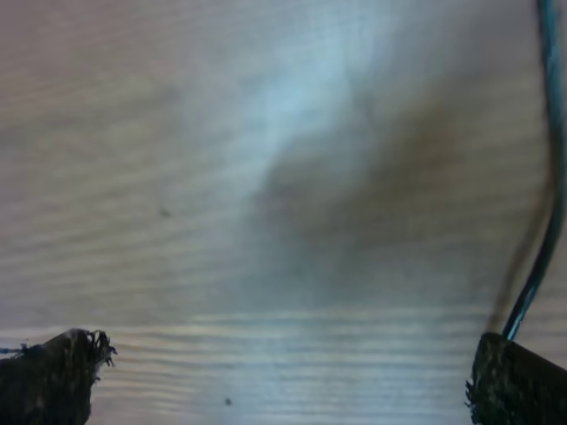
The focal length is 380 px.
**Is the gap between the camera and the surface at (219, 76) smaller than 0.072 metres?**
No

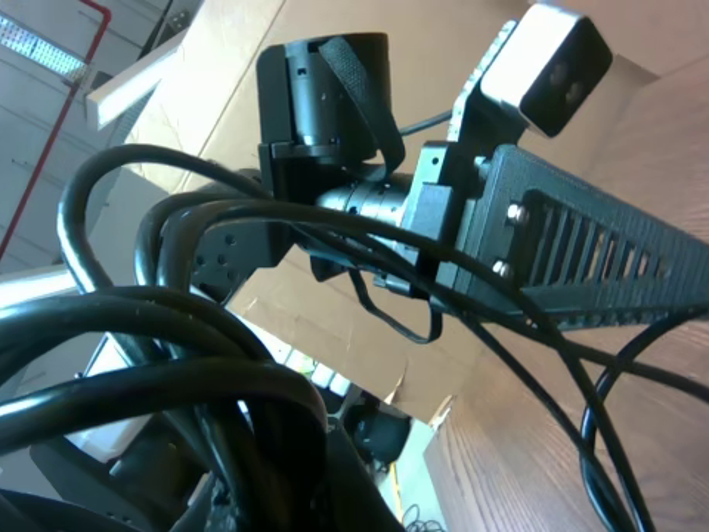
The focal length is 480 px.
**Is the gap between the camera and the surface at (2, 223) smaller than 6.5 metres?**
Yes

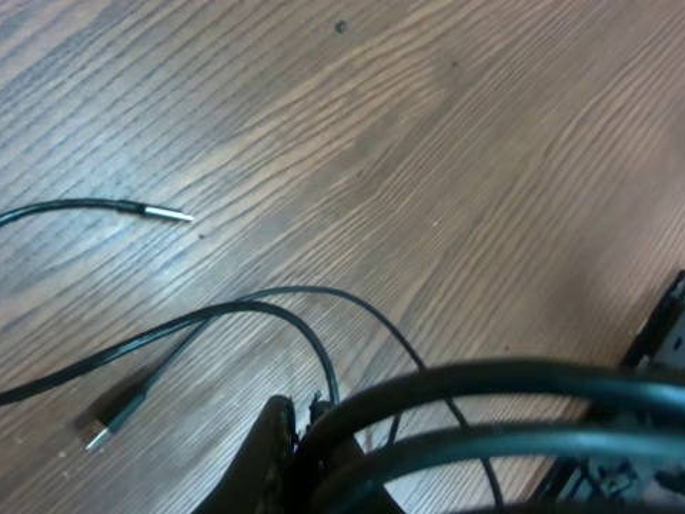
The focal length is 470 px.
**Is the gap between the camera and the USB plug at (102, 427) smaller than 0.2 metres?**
No

